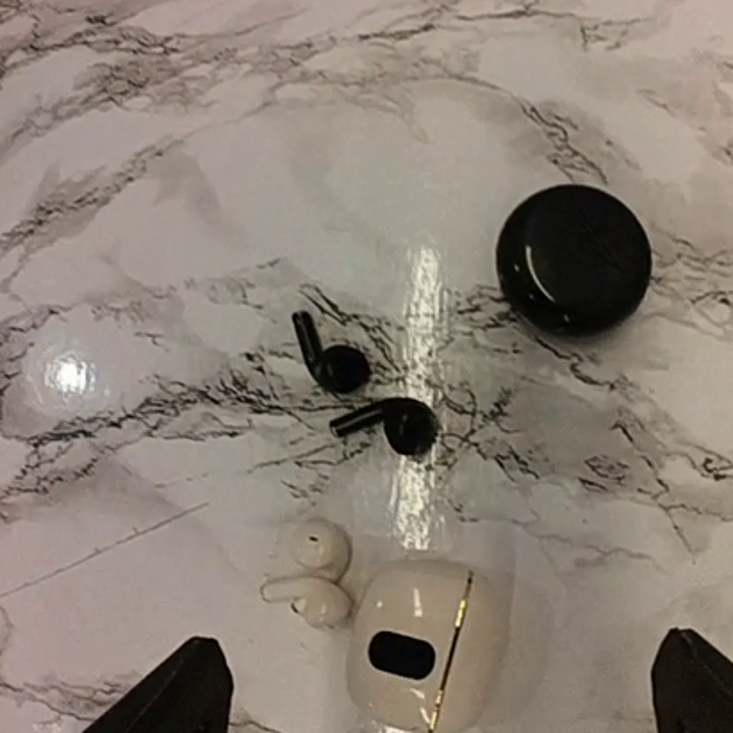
**Question:** the move from the cream-white charging case located at x=427, y=644 to the black round puck located at x=573, y=250 in camera left/right, up/down, forward/back? Report lengths in millimetres.
**Answer:** Right by 44 millimetres, then up by 113 millimetres, then forward by 23 millimetres.

**Question:** Is the black round puck slimmer than 90 millimetres?
**Answer:** Yes.

